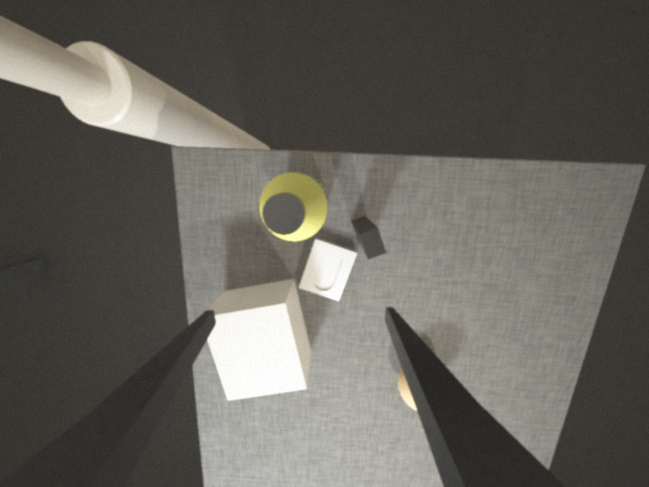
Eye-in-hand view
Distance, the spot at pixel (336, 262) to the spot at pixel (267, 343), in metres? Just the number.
0.14
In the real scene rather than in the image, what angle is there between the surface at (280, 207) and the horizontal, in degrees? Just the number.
0
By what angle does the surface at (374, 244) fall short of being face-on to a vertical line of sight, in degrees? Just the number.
0
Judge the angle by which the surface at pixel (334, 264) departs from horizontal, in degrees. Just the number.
1
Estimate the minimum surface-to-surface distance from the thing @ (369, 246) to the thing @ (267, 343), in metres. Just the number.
0.11
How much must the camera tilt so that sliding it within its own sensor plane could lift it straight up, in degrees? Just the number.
77
